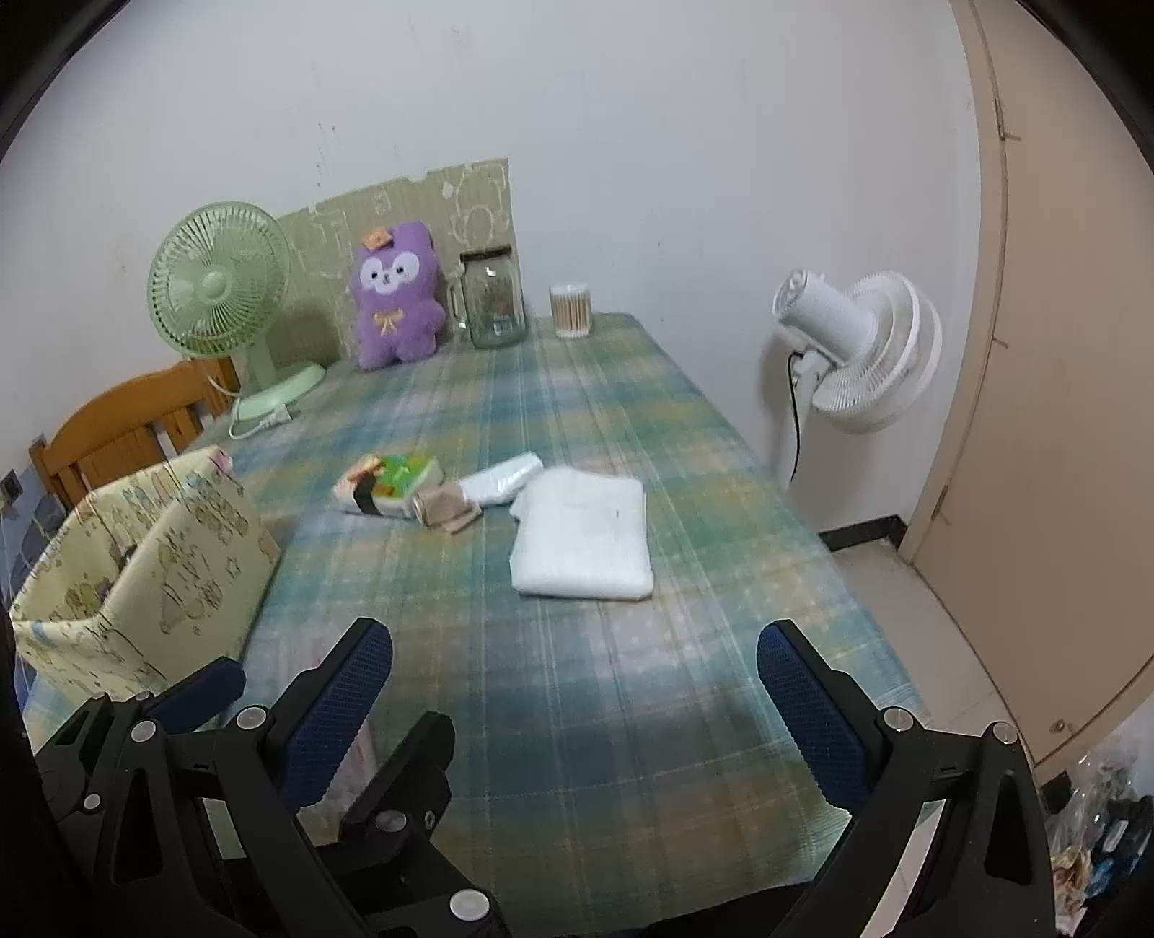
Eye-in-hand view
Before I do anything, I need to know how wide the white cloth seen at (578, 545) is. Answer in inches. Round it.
Approximately 3 in

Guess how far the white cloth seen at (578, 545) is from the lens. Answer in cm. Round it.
Approximately 23 cm

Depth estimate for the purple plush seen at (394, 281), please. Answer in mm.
Approximately 537 mm

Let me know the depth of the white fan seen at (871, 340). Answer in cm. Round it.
Approximately 53 cm

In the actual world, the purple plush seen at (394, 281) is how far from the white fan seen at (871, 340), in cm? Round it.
Approximately 71 cm

